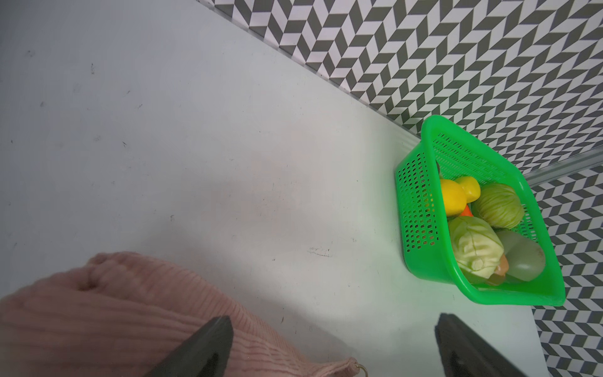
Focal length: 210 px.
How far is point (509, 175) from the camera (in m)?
0.435
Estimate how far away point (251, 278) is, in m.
0.228
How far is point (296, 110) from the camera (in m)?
0.348
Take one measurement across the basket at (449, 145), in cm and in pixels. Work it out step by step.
True size ≈ 26.6 cm
Opposite edges: (469, 133), (487, 304)
Size in the image = √((487 − 469)² + (304 − 133)²) = 172 px
